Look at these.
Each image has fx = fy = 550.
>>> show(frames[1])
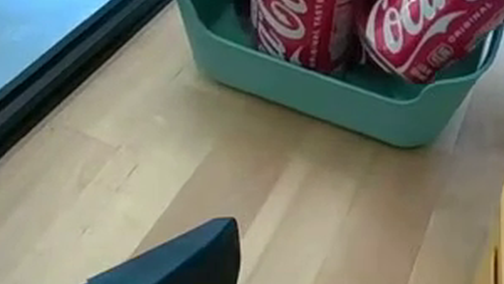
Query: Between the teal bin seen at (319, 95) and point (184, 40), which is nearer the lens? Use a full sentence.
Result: Of point (184, 40) and the teal bin seen at (319, 95), nearest the camera position is the teal bin seen at (319, 95).
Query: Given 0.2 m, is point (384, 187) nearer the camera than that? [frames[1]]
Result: No
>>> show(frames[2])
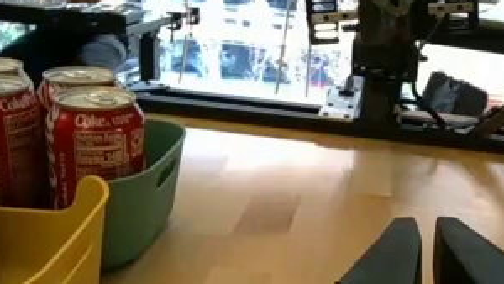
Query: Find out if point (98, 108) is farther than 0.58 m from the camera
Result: No
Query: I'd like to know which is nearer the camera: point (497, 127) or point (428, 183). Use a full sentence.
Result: Of point (497, 127) and point (428, 183), nearest the camera position is point (428, 183).
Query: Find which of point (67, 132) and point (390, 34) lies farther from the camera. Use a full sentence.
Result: Between point (390, 34) and point (67, 132), the one that lies farther from the camera is point (390, 34).
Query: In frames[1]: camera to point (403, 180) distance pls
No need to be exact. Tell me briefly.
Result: Measured from the camera, point (403, 180) is 0.34 m away.
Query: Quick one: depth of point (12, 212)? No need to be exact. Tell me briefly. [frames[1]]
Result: Point (12, 212) is at a depth of 0.32 m.
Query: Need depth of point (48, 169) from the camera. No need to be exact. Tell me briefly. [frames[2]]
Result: Point (48, 169) sits 0.45 m from the camera.
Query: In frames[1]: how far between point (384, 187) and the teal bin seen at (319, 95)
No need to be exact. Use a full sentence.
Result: The distance separating point (384, 187) and the teal bin seen at (319, 95) is roughly 0.07 m.
